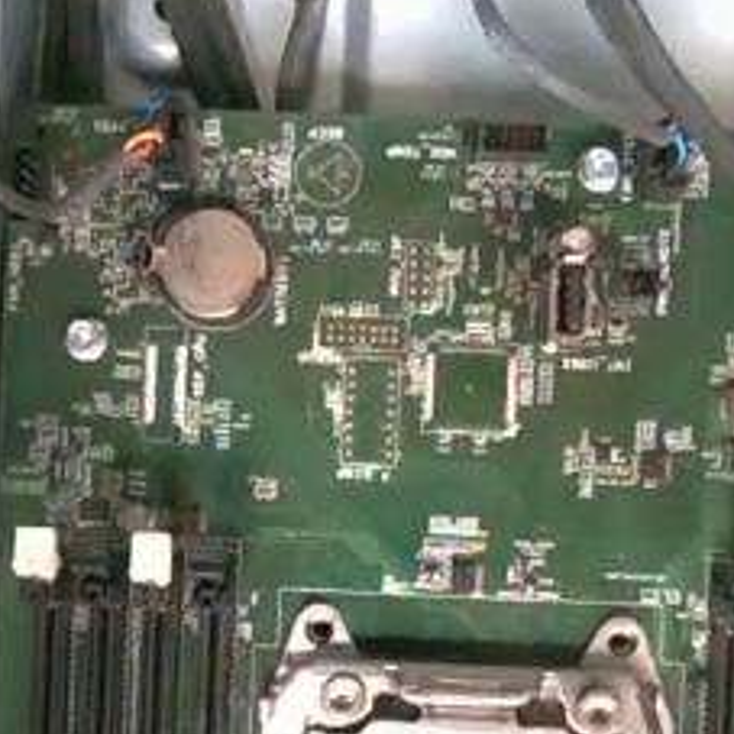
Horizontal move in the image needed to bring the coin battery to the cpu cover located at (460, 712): right.
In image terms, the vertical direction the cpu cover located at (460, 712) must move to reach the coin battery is up.
